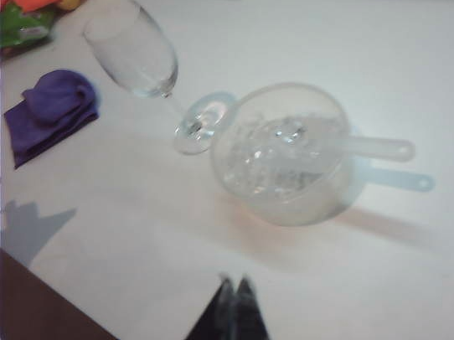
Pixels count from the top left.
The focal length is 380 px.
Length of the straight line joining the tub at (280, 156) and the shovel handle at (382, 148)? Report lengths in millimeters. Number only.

112

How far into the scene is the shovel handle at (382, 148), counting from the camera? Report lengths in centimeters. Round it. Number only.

41

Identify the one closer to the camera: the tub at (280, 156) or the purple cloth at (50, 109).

tub

